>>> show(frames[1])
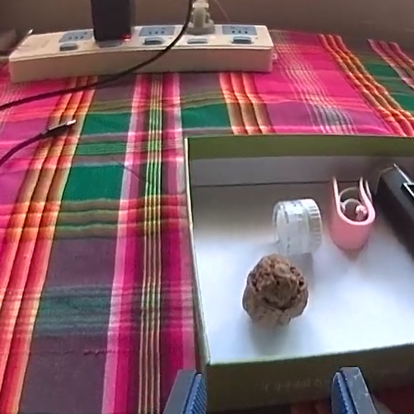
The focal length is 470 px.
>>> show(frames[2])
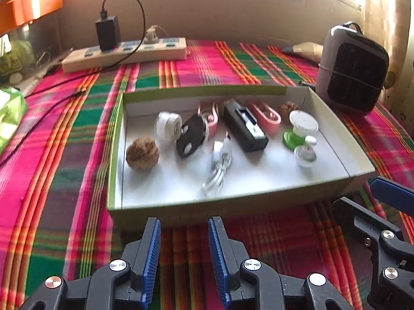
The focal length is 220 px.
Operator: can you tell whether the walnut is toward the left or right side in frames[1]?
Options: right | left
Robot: right
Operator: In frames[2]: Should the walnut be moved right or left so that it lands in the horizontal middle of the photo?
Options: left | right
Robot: right
